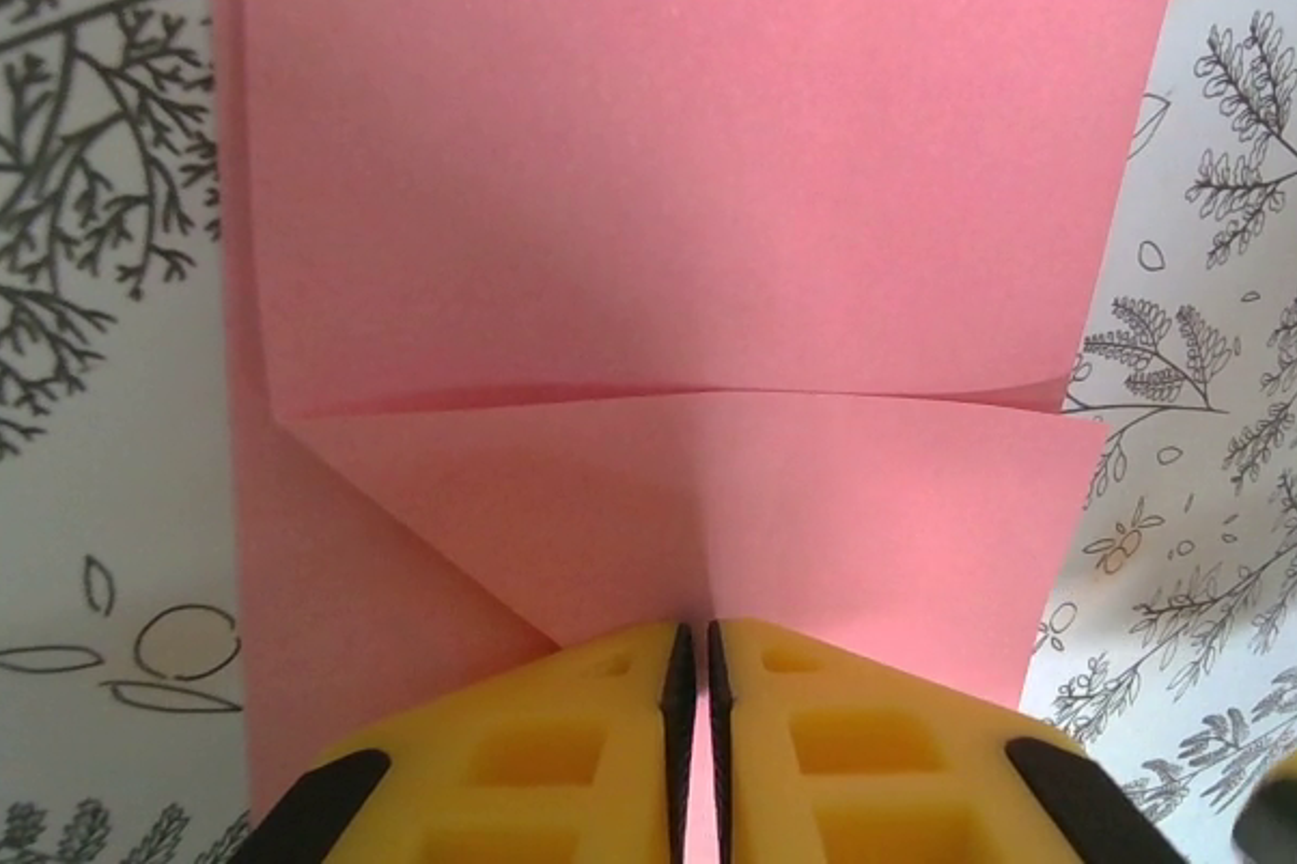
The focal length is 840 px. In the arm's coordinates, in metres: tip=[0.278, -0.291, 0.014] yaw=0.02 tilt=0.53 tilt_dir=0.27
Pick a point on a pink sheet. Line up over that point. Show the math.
Pink sheet: pixel (610, 121)
Spot straight below the gripper: (692, 648)
Gap right in the picture ~ -0.008 m
Gap up in the picture ~ 0.058 m
Picture right, in the arm's axes = (cos(yaw), sin(yaw)) = (cos(0.02), sin(0.02)) = (1.000, 0.020)
Picture up, in the arm's axes = (-sin(yaw), cos(yaw)) = (-0.020, 1.000)
Move = gap right * picture right + gap up * picture up = -0.008 * (1.000, 0.020) + 0.058 * (-0.020, 1.000) = (-0.009, 0.058) m
Goal = tip + move = (0.278, -0.291) + (-0.009, 0.058) = (0.269, -0.233) m
Distance to move = sqrt((-0.009)**2 + 0.058**2) = 0.059 m
Lined up before moving (within 0.02 m)? 0.059 >= 0.02, so no
